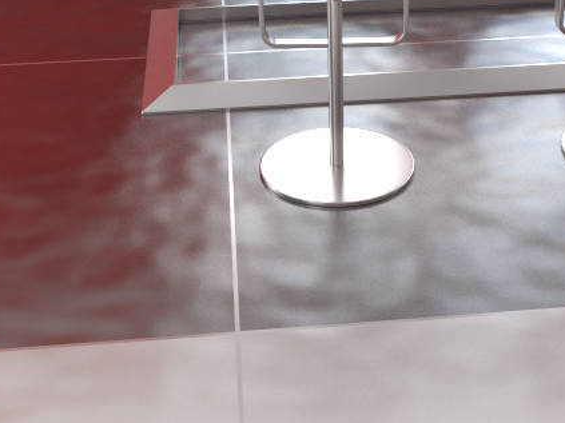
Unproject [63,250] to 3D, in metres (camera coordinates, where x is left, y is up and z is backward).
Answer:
(0.53, -0.09, -2.89)

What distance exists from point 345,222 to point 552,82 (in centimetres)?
98

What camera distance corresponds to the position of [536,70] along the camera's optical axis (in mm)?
3571

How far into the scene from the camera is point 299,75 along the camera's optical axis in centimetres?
369

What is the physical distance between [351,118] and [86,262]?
0.97m

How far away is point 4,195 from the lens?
3.13m

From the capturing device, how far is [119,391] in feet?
8.01

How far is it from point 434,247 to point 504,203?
0.28 m

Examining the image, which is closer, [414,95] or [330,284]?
[330,284]

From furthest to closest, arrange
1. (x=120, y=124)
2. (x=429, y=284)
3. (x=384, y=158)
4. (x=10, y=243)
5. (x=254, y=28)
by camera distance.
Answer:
1. (x=254, y=28)
2. (x=120, y=124)
3. (x=384, y=158)
4. (x=10, y=243)
5. (x=429, y=284)

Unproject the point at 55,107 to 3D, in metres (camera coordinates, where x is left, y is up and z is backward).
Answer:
(0.67, 0.31, -3.56)

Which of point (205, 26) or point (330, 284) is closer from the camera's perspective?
point (330, 284)

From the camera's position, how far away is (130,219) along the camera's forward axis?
300cm

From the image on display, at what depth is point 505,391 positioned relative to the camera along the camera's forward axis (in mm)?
2386

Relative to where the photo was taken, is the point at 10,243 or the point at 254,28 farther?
the point at 254,28

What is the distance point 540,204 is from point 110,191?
3.65ft

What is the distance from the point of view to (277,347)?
8.34 feet

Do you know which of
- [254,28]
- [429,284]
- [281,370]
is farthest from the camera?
[254,28]

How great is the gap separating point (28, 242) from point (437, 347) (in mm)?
1054

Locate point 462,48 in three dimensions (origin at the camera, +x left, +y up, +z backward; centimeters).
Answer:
(-59, 53, -383)

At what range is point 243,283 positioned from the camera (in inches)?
108

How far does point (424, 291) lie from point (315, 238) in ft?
1.10

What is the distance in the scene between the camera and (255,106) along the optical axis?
3.50 meters
